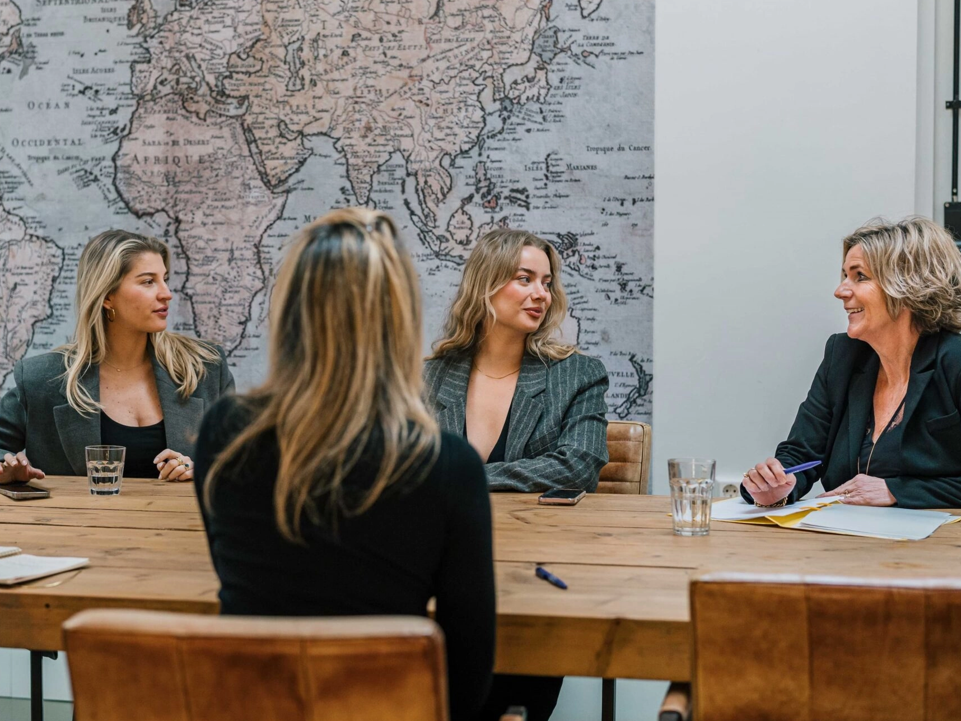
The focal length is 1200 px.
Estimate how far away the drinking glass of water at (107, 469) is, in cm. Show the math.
Endpoints: (105, 444), (105, 494)
Physical size ≈ 11.6 cm
Size in the image = 494 − 444 = 50 px
Depth = focal length × physical size ÷ size in the image = 1200 × 11.6 ÷ 50 = 278.4 cm
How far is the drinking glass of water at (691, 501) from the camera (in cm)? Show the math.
Endpoints: (691, 458), (691, 535)
Physical size ≈ 14.7 cm
Size in the image = 535 − 458 = 77 px
Depth = focal length × physical size ÷ size in the image = 1200 × 14.7 ÷ 77 = 229.1 cm
